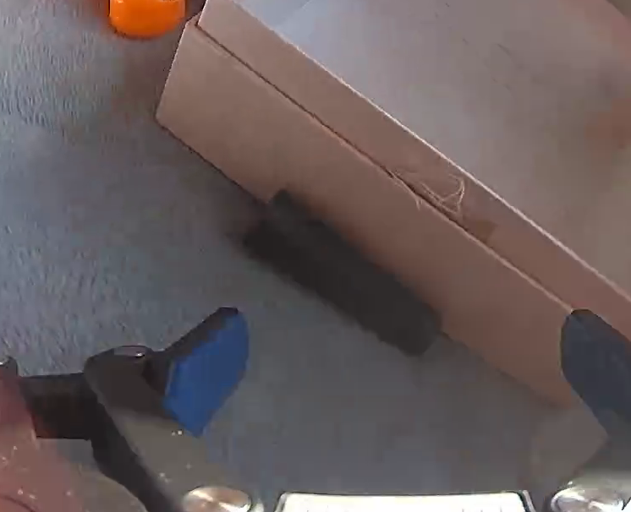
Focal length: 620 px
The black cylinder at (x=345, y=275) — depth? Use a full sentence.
Relative to the camera, the black cylinder at (x=345, y=275) sits at a depth of 20.7 cm.
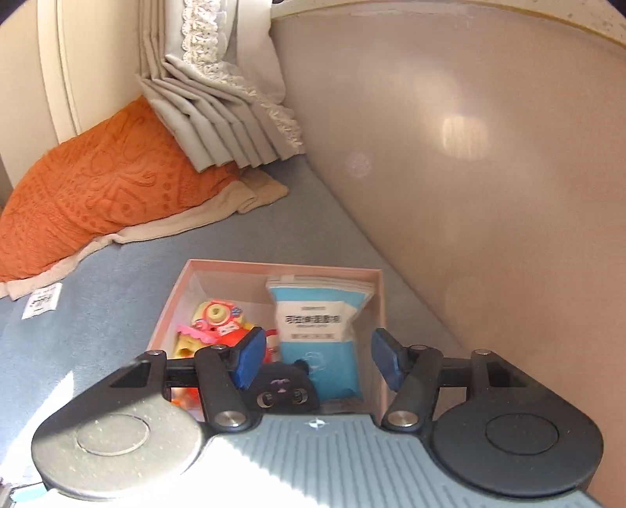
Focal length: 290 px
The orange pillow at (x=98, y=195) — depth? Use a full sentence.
Relative to the camera, the orange pillow at (x=98, y=195) sits at a depth of 38.4 cm.
